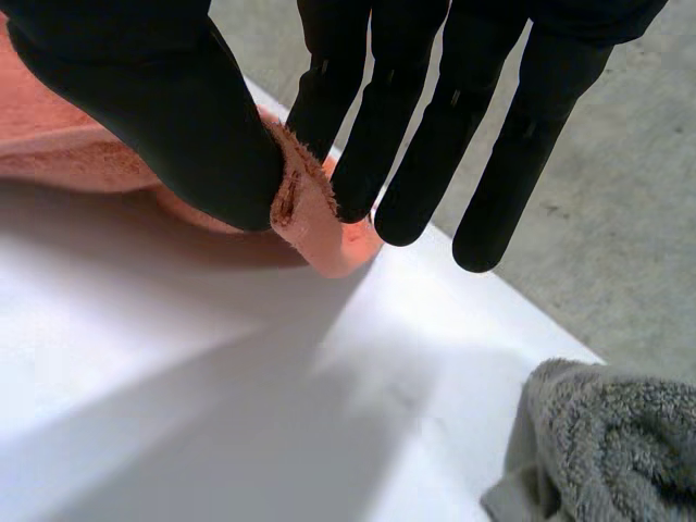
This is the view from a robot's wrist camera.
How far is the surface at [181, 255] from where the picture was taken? It's about 0.204m away.
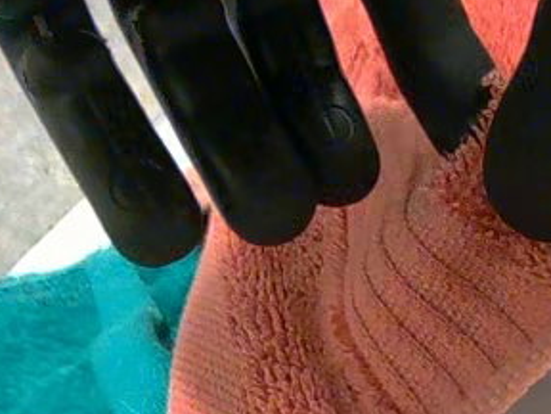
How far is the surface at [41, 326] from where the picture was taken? It's about 0.239m away.
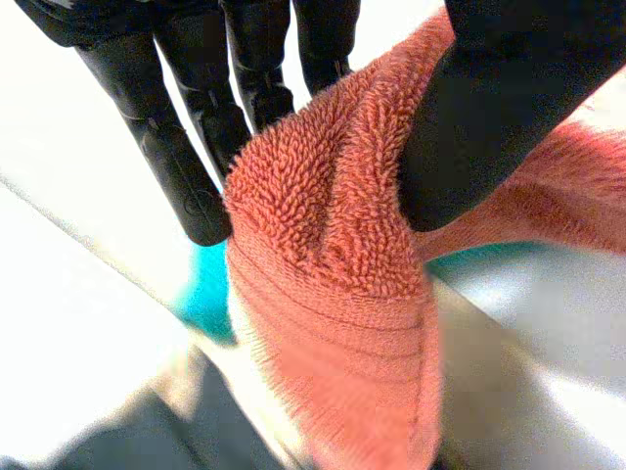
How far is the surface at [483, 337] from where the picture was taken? It's about 0.189m away.
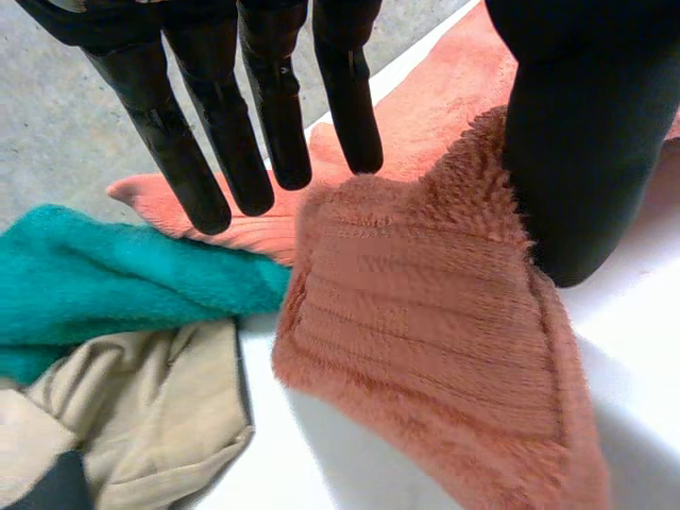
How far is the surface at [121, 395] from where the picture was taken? It's about 0.249m away.
